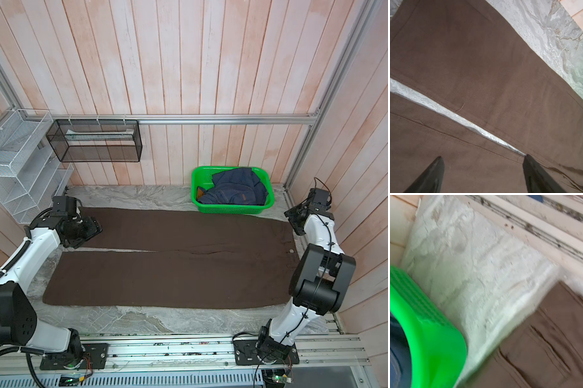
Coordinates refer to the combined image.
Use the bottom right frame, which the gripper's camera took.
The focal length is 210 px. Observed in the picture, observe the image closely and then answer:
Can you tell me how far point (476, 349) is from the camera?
0.893ft

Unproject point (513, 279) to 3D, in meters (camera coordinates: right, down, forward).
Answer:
(0.032, -0.013, 0.246)

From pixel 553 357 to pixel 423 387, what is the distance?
0.398 ft

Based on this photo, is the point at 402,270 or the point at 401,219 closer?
the point at 402,270

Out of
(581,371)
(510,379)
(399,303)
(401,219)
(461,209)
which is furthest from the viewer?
(401,219)

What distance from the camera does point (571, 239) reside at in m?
0.224

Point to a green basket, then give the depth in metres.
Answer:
(435, 332), 0.241 metres

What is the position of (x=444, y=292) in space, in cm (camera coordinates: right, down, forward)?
(-5.6, 0.4, 31.6)

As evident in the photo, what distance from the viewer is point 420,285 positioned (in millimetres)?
351

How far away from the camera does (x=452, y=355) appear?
24.8 centimetres

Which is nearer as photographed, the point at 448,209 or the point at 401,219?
the point at 448,209

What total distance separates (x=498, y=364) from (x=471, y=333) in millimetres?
56

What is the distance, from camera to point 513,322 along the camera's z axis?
24.2cm

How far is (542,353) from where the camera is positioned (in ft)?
0.690

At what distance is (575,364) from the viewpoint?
189 millimetres

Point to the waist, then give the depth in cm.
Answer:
(558, 295), 19.9 cm

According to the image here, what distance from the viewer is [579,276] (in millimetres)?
201

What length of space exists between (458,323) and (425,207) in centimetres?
17.7

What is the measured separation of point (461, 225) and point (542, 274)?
136 millimetres
